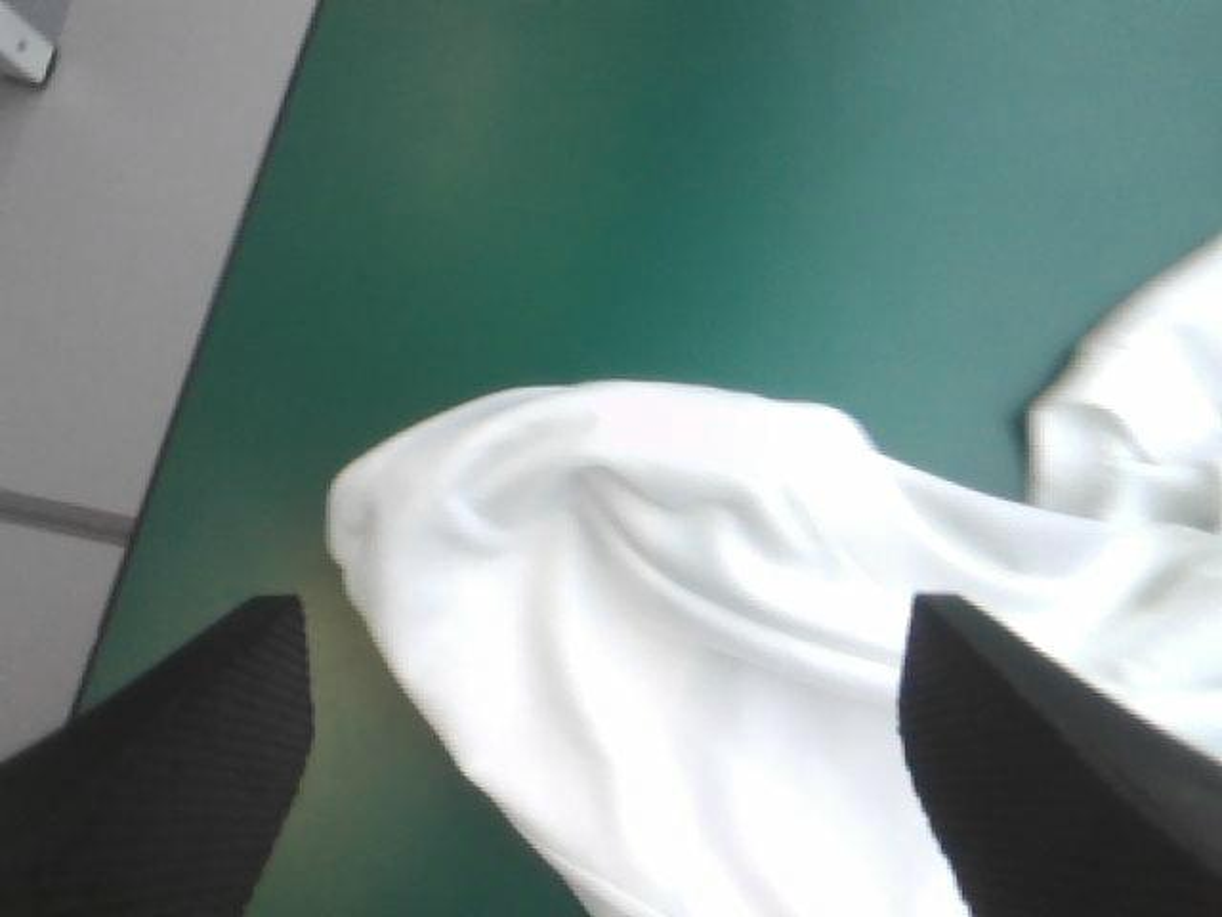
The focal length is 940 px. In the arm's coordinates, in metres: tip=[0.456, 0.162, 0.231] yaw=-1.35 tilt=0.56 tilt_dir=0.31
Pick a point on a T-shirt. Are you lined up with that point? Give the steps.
T-shirt: pixel (648, 614)
Spot straight below the gripper: (640, 625)
Offset right in the image ≈ 0.003 m
Offset up in the image ≈ 0.003 m
Image right, in the arm's axes = (cos(yaw), sin(yaw)) = (cos(-1.35), sin(-1.35)) = (0.219, -0.976)
Image up, in the arm's axes = (-sin(yaw), cos(yaw)) = (0.976, 0.219)
Move = offset right × image right + offset up × image up = 0.003 × (0.219, -0.976) + 0.003 × (0.976, 0.219) = (0.004, -0.002) m
New position = tip + move = (0.456, 0.162) + (0.004, -0.002) = (0.460, 0.160) m
Distance to move = √(0.004² + (-0.002)²) = 0.004 m
Lined up (within 0.02 m)? 0.004 < 0.02, so yes
